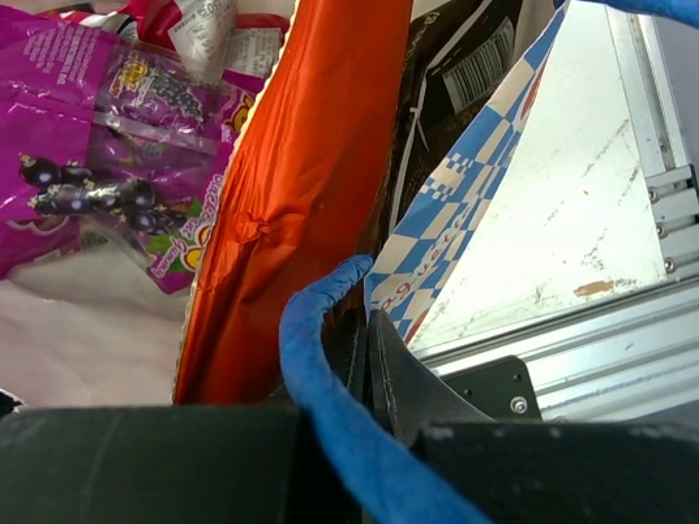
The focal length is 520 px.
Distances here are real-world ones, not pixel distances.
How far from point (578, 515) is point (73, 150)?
0.233m

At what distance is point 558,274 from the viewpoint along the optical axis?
39.9cm

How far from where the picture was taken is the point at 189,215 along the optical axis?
24.0 cm

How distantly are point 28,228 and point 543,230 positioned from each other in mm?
336

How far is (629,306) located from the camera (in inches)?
15.59

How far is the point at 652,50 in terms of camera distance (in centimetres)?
39.3

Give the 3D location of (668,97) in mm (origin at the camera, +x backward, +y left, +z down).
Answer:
(-399, -258, -133)

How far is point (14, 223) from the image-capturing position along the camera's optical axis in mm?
225

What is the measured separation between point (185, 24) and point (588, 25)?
11.55 inches

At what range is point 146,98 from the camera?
0.715 ft

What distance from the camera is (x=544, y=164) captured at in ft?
1.271

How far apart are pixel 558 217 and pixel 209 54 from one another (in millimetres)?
278

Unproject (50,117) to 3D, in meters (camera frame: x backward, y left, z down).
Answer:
(-0.205, 0.118, -0.057)

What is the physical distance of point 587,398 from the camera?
1.319 feet

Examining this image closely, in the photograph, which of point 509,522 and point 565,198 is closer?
point 509,522

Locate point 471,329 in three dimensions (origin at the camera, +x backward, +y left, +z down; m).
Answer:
(-0.403, -0.097, 0.053)

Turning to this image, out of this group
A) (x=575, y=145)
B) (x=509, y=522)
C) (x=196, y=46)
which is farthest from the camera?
(x=575, y=145)

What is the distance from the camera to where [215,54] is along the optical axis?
0.262 m

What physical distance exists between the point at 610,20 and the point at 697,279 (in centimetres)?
21.7

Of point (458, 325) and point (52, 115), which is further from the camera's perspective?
point (458, 325)

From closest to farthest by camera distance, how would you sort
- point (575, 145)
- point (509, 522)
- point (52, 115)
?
point (509, 522), point (52, 115), point (575, 145)

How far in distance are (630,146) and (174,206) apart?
0.337 meters

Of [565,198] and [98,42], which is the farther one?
[565,198]
